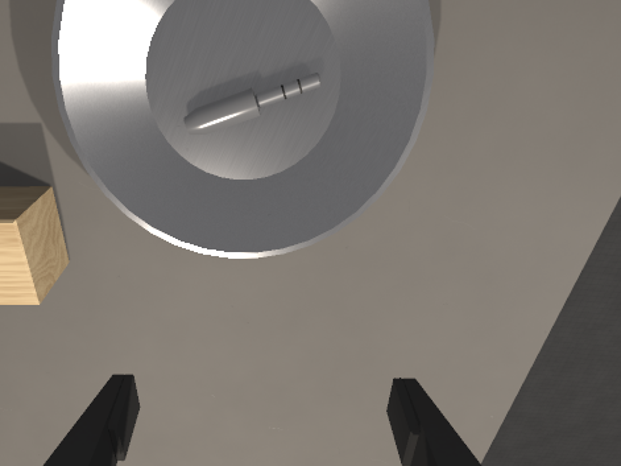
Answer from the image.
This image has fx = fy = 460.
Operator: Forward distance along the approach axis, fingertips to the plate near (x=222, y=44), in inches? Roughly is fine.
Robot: 6 in.
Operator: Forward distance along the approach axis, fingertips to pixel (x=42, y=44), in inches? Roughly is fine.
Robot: 6 in.
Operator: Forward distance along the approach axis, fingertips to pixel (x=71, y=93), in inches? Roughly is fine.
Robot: 5 in.
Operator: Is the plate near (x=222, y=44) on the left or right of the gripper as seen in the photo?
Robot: Left.
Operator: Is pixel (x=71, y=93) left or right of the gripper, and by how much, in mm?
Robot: I'd say 83 mm to the left.
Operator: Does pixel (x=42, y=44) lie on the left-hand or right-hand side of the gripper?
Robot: Left.
